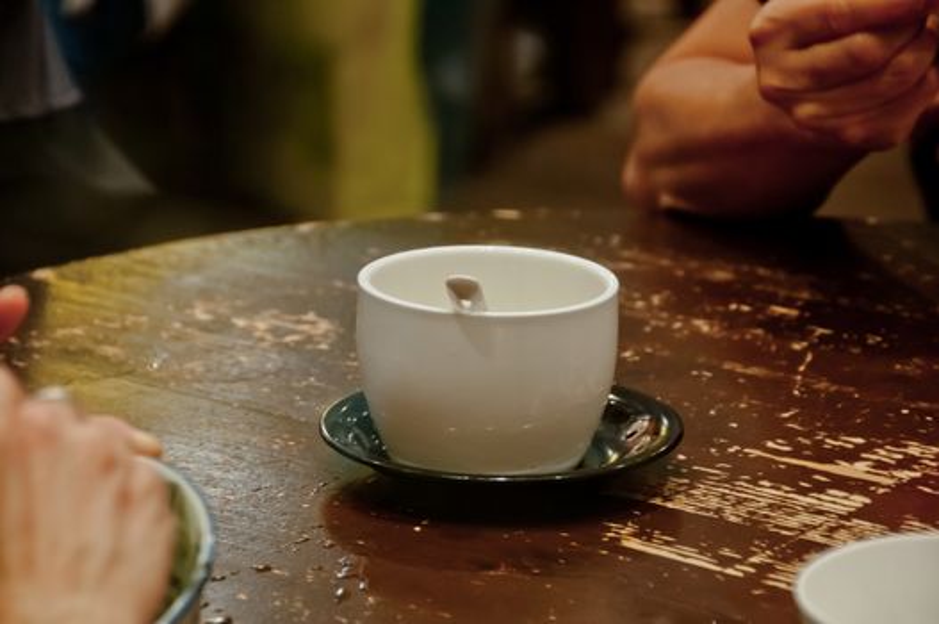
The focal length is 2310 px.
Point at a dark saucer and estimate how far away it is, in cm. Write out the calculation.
Location: (604, 453)
Opposite edges: (326, 443), (679, 439)
Span in the image = √((679 - 326)² + (443 - 439)²) = 353 px
Physical span ≈ 14.7 cm
Depth = focal length × physical span / span in the image = 2310 × 14.7 / 353 = 96.2 cm
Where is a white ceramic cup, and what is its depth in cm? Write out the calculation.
Location: (487, 357)
Opposite edges: (359, 353), (615, 361)
Span in the image = √((615 - 359)² + (361 - 353)²) = 256 px
Physical span ≈ 10.3 cm
Depth = focal length × physical span / span in the image = 2310 × 10.3 / 256 = 92.9 cm
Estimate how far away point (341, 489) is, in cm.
93.8
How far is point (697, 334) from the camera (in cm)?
111.7
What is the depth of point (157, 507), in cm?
78.1
